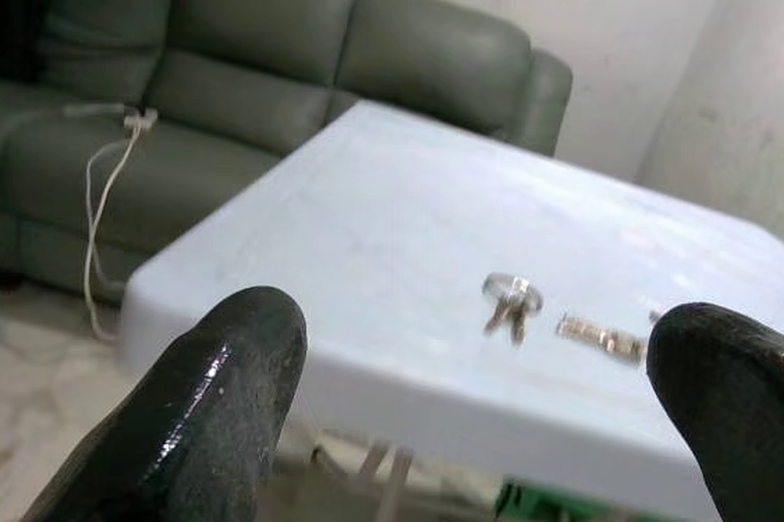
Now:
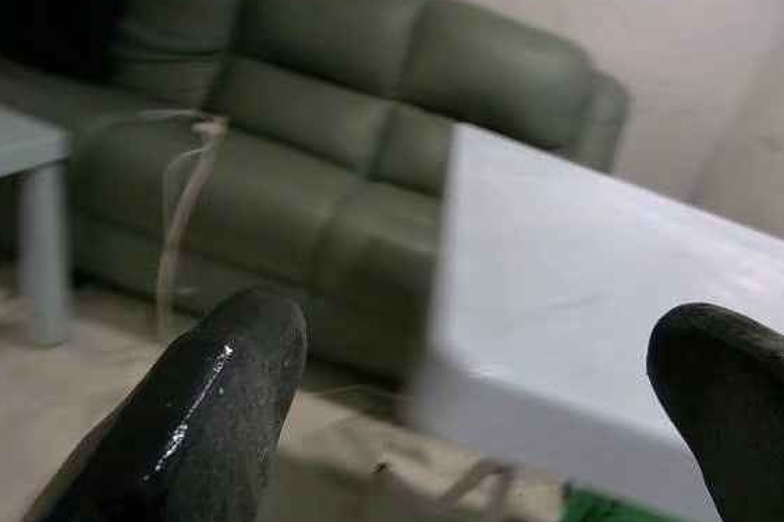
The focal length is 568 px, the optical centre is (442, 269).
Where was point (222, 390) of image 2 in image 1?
on the gripper
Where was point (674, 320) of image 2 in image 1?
on the gripper
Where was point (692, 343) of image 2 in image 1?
on the gripper
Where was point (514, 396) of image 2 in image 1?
hidden
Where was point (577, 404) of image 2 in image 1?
[314, 343]
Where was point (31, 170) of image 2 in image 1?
out of view
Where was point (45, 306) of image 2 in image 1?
out of view
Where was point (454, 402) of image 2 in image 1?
hidden
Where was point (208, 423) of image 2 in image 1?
on the gripper
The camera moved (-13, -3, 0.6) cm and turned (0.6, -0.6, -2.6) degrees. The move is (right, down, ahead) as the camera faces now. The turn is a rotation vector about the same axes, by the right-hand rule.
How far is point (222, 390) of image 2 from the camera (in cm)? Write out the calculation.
Match in image 1: it moves with the camera, so can't triangulate
Depth ≈ 6.7 cm
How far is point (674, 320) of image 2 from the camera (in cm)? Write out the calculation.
Match in image 1: it moves with the camera, so can't triangulate
Depth ≈ 9.5 cm
